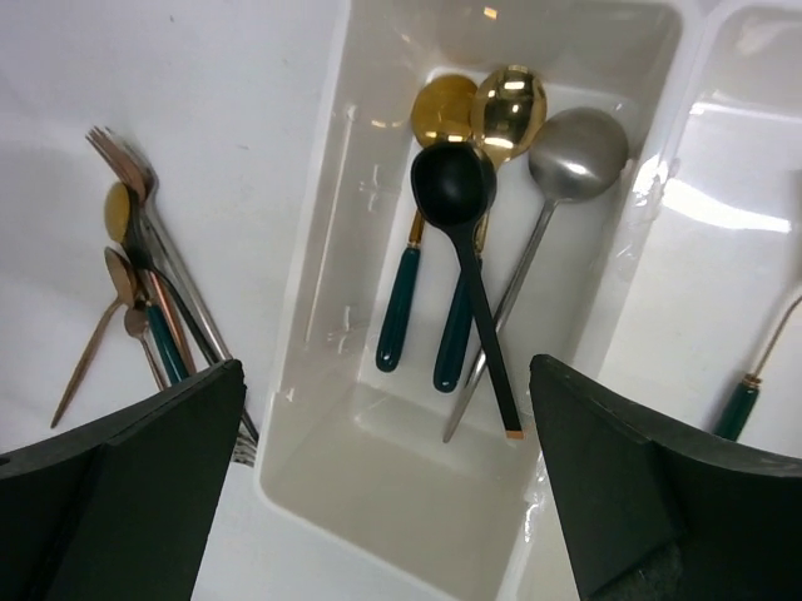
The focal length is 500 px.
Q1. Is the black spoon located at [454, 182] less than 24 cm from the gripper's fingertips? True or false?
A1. true

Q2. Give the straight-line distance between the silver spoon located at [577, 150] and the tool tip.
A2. 0.173 m

